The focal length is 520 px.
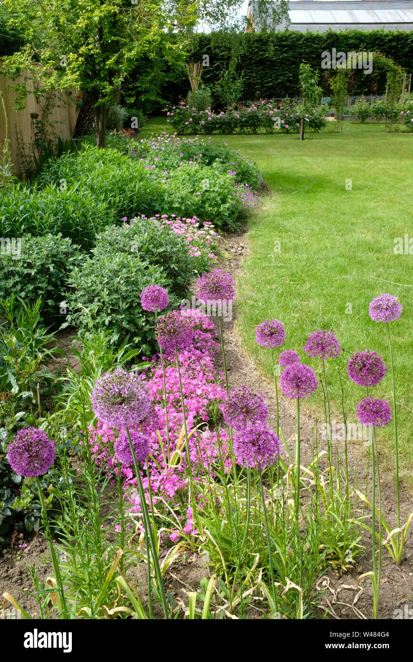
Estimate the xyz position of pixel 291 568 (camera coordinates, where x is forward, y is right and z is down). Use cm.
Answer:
(183, 30, 84)

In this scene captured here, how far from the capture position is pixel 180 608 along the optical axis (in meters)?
1.87

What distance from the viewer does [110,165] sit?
6504mm

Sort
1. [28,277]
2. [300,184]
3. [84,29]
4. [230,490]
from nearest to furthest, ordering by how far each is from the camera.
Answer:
[230,490], [28,277], [84,29], [300,184]

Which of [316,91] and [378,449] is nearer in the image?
[378,449]

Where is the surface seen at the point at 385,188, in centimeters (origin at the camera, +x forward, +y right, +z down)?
(917, 316, -251)

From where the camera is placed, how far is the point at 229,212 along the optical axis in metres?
6.92

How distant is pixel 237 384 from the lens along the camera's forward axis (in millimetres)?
3621

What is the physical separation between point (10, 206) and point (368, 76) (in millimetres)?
20917

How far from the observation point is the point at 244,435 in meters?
1.42

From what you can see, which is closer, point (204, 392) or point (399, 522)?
point (399, 522)

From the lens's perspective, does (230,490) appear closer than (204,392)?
Yes

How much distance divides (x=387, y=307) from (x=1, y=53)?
9448mm

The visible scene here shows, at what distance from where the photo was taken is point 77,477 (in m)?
2.36

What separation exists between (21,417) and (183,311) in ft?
4.50

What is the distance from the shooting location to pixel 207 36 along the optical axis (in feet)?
70.4

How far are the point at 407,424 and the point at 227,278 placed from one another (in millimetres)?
1499

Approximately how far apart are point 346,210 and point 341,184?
1929 mm

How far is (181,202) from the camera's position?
650 centimetres

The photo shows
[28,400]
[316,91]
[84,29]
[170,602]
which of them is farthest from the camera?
[316,91]

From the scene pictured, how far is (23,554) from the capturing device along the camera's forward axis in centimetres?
229

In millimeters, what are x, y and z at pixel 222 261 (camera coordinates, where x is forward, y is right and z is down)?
(6000, 184, -801)

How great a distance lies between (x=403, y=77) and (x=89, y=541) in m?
22.7
